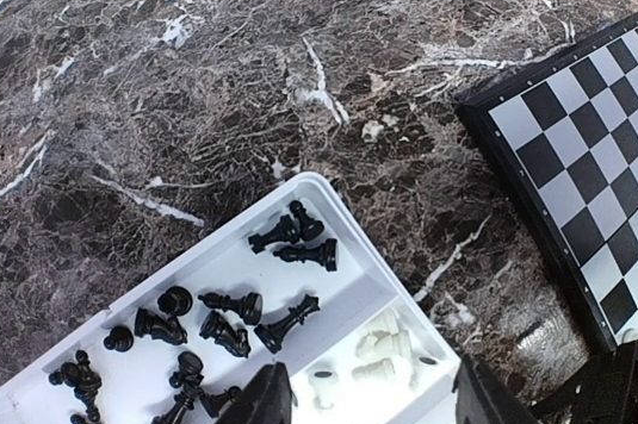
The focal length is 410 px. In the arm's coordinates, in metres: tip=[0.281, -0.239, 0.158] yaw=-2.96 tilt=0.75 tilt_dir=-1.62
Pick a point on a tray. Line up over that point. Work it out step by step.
Tray: pixel (407, 412)
Where the gripper would land: (321, 330)
Offset right in the image: about 0.052 m
Offset up in the image: about -0.055 m
Image right, in the arm's axes = (cos(yaw), sin(yaw)) = (cos(-2.96), sin(-2.96)) = (-0.984, -0.181)
Image up, in the arm's axes = (-sin(yaw), cos(yaw)) = (0.181, -0.984)
Move = offset right * image right + offset up * image up = 0.052 * (-0.984, -0.181) + (-0.055) * (0.181, -0.984) = (-0.061, 0.045) m
Target = tip + move = (0.281, -0.239) + (-0.061, 0.045) = (0.220, -0.194) m
Distance to move = sqrt((-0.061)^2 + 0.045^2) = 0.076 m
Lined up to begin with (within 0.02 m)? 0.076 >= 0.02, so no
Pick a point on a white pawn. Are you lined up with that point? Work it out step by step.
White pawn: pixel (381, 371)
Where the gripper would land: (321, 330)
Offset right in the image: about 0.035 m
Offset up in the image: about -0.025 m
Image right, in the arm's axes = (cos(yaw), sin(yaw)) = (cos(-2.96), sin(-2.96)) = (-0.984, -0.181)
Image up, in the arm's axes = (-sin(yaw), cos(yaw)) = (0.181, -0.984)
Move = offset right * image right + offset up * image up = 0.035 * (-0.984, -0.181) + (-0.025) * (0.181, -0.984) = (-0.039, 0.018) m
Target = tip + move = (0.281, -0.239) + (-0.039, 0.018) = (0.242, -0.221) m
Distance to move = sqrt((-0.039)^2 + 0.018^2) = 0.043 m
Lined up (within 0.02 m)? 0.043 >= 0.02, so no
